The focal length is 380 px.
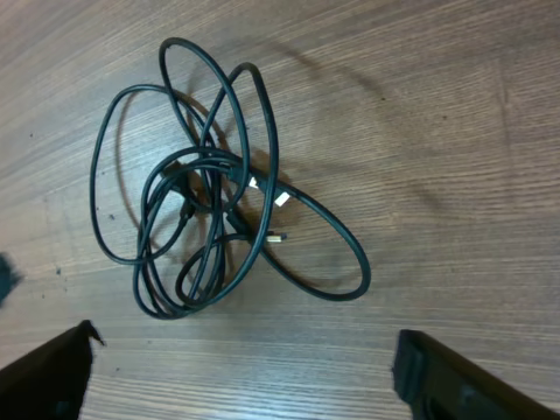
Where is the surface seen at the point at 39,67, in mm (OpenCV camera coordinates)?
(-296, -176, 438)

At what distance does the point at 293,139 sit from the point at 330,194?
5.4cm

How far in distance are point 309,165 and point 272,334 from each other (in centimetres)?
14.8

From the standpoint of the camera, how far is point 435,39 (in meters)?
0.264

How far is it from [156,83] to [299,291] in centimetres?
24.1

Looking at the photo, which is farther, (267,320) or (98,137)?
(98,137)

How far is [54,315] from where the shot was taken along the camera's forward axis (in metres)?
0.454

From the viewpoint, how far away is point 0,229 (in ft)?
1.619

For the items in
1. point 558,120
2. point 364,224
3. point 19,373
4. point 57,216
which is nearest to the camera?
point 19,373

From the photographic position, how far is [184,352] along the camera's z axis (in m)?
0.370

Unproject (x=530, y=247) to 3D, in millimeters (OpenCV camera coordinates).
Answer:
(157, 24, 250)

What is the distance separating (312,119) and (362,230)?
0.095 meters

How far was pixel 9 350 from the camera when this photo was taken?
1.643 ft

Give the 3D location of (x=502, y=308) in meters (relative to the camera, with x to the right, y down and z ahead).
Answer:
(0.144, 0.064, 0.258)

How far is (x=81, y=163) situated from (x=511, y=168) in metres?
0.411

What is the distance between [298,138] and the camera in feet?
1.013

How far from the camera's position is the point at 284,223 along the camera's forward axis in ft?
1.044

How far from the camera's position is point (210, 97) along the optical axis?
1.115 feet

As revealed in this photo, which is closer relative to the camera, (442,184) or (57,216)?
(442,184)

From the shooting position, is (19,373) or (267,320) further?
(267,320)

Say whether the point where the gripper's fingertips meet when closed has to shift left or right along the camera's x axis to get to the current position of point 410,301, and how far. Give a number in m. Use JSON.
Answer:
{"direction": "right", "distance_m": 0.101}

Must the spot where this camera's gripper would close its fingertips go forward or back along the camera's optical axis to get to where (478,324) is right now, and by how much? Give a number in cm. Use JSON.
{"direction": "forward", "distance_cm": 17.0}

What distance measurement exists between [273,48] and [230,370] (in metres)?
0.289

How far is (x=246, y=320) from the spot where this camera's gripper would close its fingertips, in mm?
253

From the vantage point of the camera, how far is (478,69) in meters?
0.255

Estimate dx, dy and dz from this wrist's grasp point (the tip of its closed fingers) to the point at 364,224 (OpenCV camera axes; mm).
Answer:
(71, -24, 197)

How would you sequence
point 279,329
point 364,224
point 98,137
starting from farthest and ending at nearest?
point 98,137, point 279,329, point 364,224
